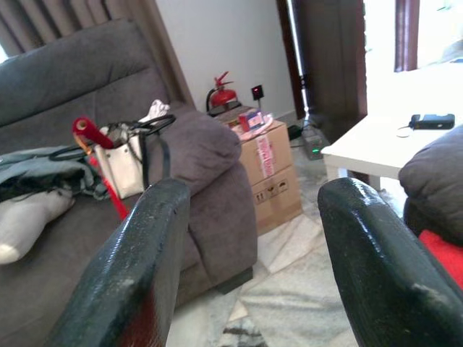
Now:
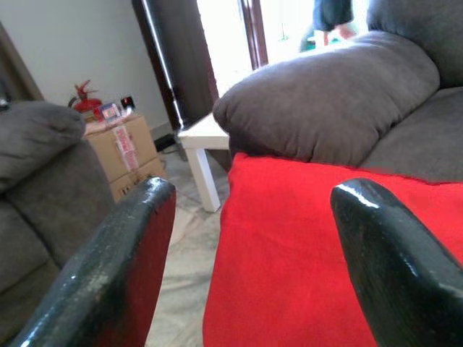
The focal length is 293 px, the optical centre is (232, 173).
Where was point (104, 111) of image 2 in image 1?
[250, 120]
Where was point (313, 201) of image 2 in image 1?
out of view
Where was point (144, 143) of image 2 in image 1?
[282, 151]
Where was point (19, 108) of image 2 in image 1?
[188, 128]
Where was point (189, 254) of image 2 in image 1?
[317, 274]
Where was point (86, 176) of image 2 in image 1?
[236, 194]
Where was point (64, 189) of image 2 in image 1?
[217, 205]
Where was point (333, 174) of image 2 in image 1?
out of view
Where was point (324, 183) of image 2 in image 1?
out of view
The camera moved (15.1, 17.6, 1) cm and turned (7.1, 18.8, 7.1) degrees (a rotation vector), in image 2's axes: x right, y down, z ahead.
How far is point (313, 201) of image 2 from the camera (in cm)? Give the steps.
In image 1: out of view, so can't triangulate
Depth by eye ≈ 37.3 cm
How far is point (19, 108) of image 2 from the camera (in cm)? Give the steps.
In image 1: (188, 128)
Lens distortion: small
With the camera's turn undone = (188, 128) rotated by (-7.1, -18.8, -7.1) degrees = (78, 175)
Parallax in y = 175 - 108 = 67 px
Pixels from centre = 175 - 173 = 2 px
Depth = (focal length · move down - pixels from centre · move ahead) / parallax = (293 · 17.6 - 2 · 1) / 67 = (5156.8 - 2) / 67 = 5154.8 / 67 = 76.9 cm
